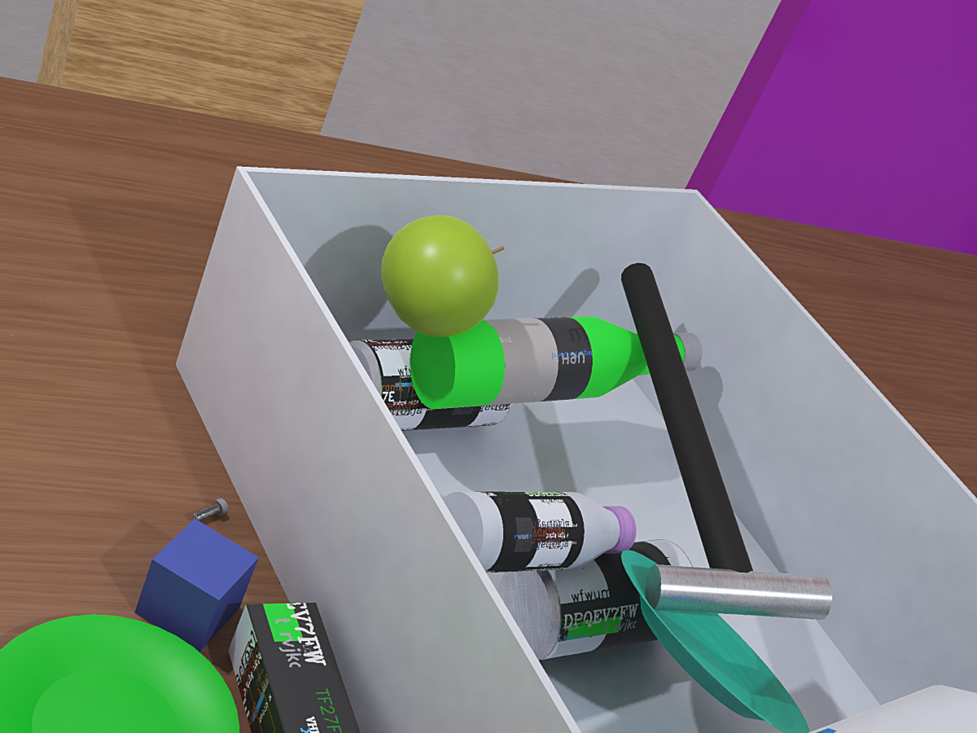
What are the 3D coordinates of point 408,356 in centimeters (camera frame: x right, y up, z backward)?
(-5.7, 0.7, -106.5)

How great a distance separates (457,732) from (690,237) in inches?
21.58

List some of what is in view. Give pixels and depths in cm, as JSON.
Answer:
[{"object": "cube", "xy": [196, 584], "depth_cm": 85.8}, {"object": "plate", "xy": [717, 658], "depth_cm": 94.2}]

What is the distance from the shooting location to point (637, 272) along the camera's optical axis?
1143 millimetres

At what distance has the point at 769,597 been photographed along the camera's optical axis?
906 millimetres

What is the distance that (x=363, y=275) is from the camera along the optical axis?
1.096m

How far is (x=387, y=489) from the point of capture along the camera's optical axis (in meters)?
0.833

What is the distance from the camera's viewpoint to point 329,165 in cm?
137.6

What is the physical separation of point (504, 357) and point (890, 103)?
43.14 inches

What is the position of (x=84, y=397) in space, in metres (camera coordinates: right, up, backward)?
(-0.272, -0.021, -1.016)

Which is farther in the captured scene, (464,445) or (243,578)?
(464,445)

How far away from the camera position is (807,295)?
4.979 ft

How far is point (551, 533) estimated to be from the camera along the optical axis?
899 millimetres

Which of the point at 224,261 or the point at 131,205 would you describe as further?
the point at 131,205

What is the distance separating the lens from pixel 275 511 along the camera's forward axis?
3.117 feet

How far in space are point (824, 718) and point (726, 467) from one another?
227 millimetres

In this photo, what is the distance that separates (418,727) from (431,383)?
28.8cm

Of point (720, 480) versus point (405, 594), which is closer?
point (405, 594)
